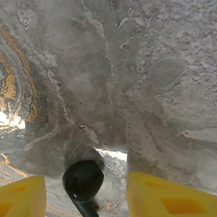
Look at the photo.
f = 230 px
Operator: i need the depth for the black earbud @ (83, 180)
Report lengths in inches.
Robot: Approximately 3.6 inches
